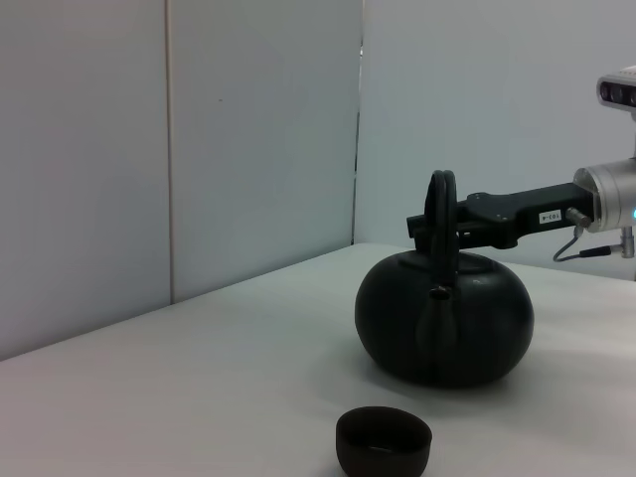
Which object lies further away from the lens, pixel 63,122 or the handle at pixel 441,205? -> Pixel 63,122.
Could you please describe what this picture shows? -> A robotic arm reaches toward a dark, rounded kettle on a pale surface, with a small dark cup in front of it and plain light panels behind.
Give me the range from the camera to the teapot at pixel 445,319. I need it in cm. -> Roughly 38.9cm.
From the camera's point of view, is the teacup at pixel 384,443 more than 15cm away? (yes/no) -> Yes.
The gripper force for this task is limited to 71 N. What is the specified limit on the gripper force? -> 71 N
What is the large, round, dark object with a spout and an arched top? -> It is a kettle or teapot.
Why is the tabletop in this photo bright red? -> The tabletop is not red; it is white.
